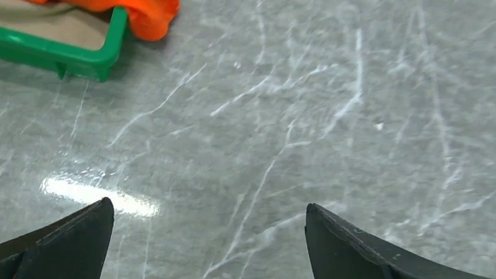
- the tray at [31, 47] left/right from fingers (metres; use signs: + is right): -0.139
